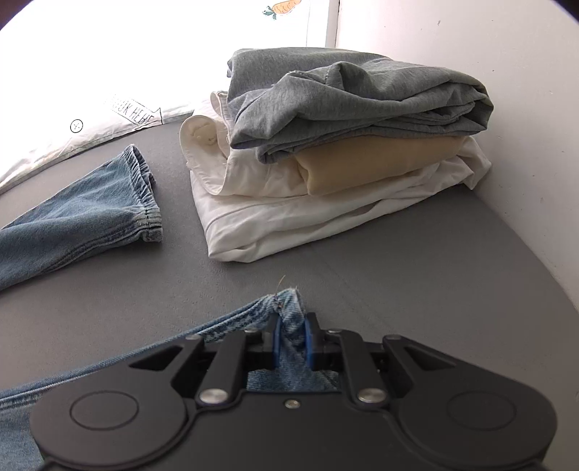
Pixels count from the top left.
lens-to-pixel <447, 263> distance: 0.212m
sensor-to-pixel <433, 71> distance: 0.155m
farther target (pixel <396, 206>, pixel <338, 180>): Pixel <396, 206>
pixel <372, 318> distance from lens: 0.176m
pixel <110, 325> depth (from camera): 0.158m
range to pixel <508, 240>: 0.236m
